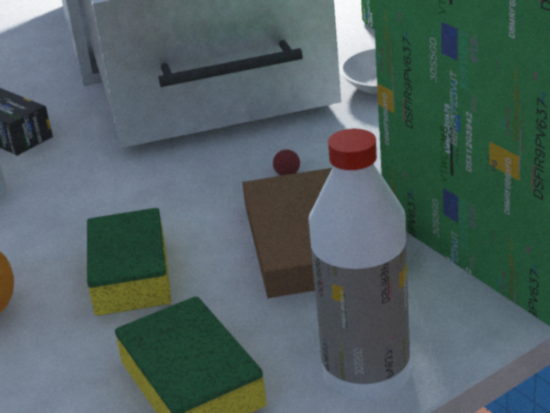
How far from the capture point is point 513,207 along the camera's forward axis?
0.778 m

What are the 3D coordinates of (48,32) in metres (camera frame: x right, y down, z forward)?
(-0.284, -0.218, 1.358)

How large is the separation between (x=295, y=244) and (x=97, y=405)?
0.205 m

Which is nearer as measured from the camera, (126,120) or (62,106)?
(126,120)

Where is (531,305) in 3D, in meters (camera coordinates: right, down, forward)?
(0.190, 0.073, 0.803)

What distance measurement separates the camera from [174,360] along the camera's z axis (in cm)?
75.0

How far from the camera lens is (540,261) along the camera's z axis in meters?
0.774

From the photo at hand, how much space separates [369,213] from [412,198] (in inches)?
8.52

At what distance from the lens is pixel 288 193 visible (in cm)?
93.3

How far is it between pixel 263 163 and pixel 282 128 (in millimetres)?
70

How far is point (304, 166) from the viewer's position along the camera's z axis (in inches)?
40.21

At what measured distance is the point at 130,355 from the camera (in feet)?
2.517

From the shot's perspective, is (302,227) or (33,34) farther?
(33,34)

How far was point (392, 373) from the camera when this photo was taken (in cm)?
74.0

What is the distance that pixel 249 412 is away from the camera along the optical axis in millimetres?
743

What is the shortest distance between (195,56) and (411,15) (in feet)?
0.954

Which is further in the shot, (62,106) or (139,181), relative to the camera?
(62,106)
